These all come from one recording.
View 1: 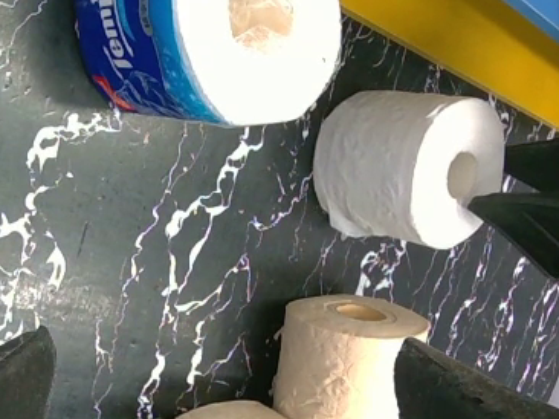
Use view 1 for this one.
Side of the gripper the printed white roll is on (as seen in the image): right
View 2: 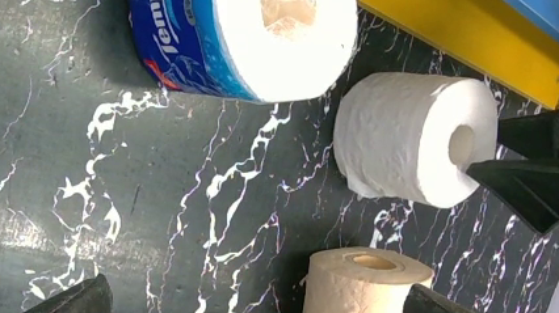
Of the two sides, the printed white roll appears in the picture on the right.
